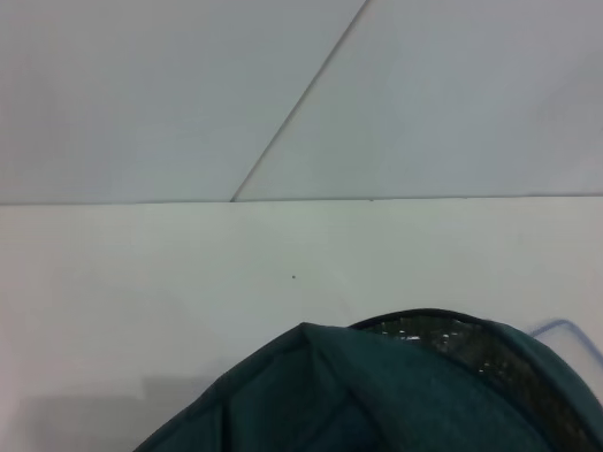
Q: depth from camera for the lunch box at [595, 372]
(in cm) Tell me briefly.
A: 59.9 centimetres, roughly.
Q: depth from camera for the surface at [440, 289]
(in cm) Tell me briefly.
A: 56.1 centimetres, roughly.
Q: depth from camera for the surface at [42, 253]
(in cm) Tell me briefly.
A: 38.8 centimetres, roughly.
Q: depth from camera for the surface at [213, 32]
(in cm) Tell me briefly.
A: 36.1 centimetres, roughly.
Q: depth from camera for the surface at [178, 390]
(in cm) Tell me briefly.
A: 37.6 centimetres, roughly.
